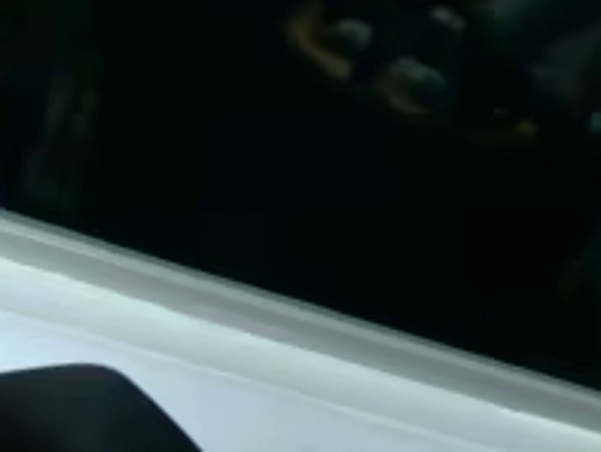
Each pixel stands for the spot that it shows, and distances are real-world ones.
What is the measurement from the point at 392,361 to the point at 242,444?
3.59 inches

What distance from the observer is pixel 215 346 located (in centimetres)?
50.8

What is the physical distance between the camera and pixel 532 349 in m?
0.611

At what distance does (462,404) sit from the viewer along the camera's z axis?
552 millimetres

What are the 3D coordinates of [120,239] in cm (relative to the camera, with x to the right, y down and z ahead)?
(-9.8, 0.7, 52.4)

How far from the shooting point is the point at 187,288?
51.7cm

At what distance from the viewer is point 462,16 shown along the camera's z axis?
504mm

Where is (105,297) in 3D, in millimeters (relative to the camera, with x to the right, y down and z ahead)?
(-99, 36, 490)

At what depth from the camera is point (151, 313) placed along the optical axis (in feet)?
1.625

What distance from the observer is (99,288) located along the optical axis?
48.9 cm

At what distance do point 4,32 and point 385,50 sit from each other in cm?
18.5

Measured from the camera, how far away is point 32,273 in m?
0.480

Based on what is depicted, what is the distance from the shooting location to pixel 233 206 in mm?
529

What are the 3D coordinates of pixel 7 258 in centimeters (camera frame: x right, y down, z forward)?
(-14.7, 1.6, 47.7)
